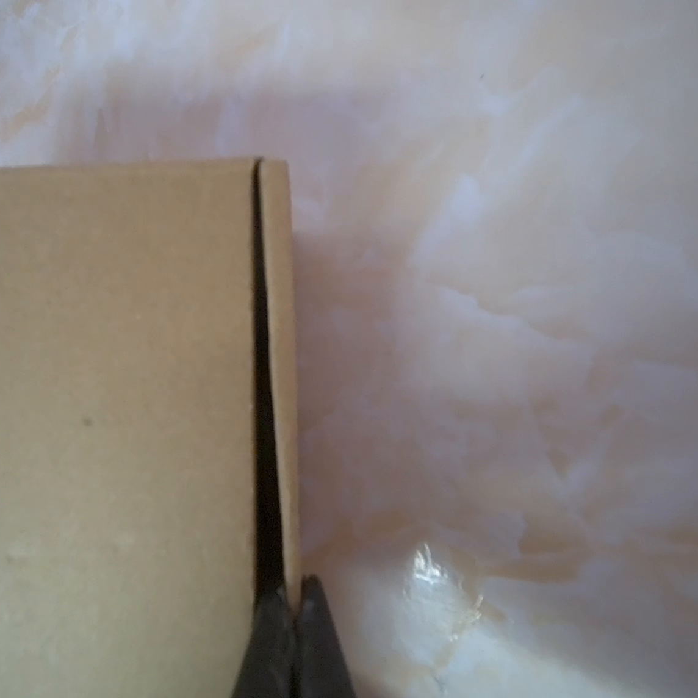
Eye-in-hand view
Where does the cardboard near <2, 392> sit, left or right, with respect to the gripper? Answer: Confirmed: left.
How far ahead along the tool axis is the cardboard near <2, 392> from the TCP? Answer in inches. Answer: Approx. 0.6 in.
